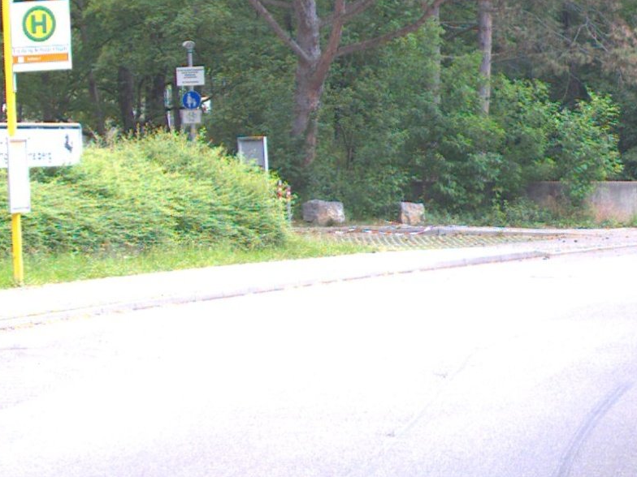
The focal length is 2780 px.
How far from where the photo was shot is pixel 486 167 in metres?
61.2

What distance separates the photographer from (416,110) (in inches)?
2340

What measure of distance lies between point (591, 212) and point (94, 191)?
81.3ft

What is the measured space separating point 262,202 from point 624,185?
20.4m

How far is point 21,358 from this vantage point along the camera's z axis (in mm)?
22443

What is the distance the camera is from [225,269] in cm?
3724

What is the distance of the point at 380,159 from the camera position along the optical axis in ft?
215

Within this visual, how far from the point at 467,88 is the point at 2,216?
27.9 meters

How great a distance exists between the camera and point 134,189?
39.2 m

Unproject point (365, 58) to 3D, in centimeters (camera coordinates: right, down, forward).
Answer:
(115, -438, 6843)

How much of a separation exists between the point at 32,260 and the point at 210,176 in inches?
334

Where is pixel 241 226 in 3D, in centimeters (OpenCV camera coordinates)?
(-116, -18, 4250)

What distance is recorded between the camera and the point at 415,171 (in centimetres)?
5977

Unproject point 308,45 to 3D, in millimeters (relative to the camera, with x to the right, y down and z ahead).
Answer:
(-230, -4477, 64735)

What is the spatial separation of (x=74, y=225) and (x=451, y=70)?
25.0 meters

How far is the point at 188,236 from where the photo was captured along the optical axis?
4033 cm

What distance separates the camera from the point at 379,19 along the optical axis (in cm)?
6657
